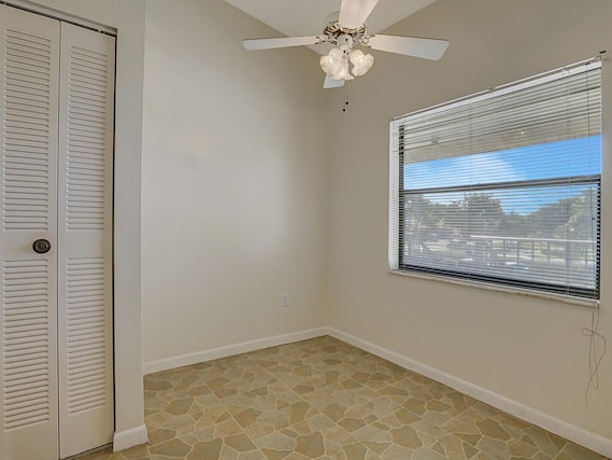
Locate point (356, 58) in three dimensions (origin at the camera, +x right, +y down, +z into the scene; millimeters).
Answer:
(264, -897, 1933)

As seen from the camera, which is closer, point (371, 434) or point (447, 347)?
point (371, 434)

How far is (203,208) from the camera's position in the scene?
3083 millimetres

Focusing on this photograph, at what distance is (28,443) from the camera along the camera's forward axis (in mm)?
1715

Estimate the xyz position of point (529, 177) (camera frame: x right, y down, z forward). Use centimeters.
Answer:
(138, -33, 230)

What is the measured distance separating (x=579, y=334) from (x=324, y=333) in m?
2.28

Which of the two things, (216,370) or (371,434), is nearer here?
(371,434)

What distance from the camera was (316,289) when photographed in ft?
12.5

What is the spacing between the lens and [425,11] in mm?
2854

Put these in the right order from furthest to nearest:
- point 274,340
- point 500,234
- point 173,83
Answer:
point 274,340 → point 173,83 → point 500,234

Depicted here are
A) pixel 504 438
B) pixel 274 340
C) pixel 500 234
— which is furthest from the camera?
pixel 274 340

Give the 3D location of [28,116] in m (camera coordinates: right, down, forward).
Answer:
(-1.28, -0.52, 1.67)

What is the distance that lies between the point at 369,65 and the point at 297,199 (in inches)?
71.7

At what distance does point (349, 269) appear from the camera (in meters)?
3.61

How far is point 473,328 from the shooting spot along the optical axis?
256 cm

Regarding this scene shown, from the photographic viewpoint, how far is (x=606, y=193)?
1.93 meters

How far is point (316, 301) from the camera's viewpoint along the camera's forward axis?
3802mm

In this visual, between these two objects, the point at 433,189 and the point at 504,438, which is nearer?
the point at 504,438

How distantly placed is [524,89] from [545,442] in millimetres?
2057

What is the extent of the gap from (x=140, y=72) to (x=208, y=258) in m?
1.62

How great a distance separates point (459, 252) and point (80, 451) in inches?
103

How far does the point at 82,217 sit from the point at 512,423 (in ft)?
8.78

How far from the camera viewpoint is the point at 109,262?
1.88m
